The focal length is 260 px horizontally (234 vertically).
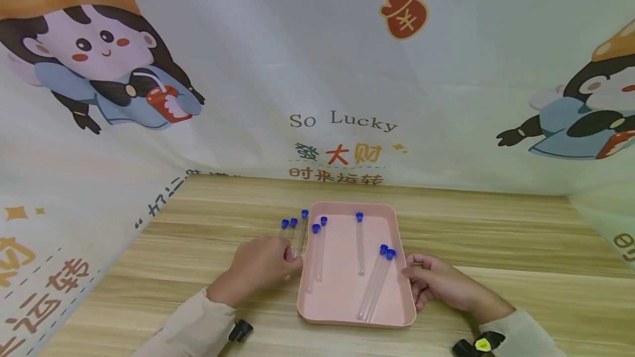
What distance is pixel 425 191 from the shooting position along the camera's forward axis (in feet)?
2.119

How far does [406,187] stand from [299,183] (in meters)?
0.280

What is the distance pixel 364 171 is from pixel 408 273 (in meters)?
0.285

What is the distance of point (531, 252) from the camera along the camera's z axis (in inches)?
20.01

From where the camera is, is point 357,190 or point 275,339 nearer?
point 275,339

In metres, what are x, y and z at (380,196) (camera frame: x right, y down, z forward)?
(0.137, 0.052, 0.638)

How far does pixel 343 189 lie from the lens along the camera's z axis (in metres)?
0.666

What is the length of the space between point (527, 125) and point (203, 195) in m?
0.704

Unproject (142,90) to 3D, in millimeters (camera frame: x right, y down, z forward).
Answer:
(-329, -175, 463)

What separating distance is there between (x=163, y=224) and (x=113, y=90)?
0.318 m

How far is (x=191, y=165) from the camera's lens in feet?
2.250

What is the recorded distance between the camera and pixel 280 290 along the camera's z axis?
18.53 inches

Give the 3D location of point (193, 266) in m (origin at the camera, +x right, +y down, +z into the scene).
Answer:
(-0.255, 0.193, 0.497)

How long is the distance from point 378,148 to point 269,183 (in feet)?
1.001

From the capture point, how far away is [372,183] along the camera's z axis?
685mm

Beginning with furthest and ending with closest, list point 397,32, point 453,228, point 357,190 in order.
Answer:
point 357,190
point 453,228
point 397,32

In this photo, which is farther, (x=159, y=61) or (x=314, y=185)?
(x=314, y=185)

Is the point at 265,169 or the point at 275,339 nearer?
the point at 275,339

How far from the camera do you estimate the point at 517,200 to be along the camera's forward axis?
1.985 feet

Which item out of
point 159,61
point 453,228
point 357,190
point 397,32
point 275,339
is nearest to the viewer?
point 397,32

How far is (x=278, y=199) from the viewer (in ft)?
2.077

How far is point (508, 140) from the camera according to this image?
47.5 centimetres

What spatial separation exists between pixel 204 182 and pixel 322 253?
1.303 feet
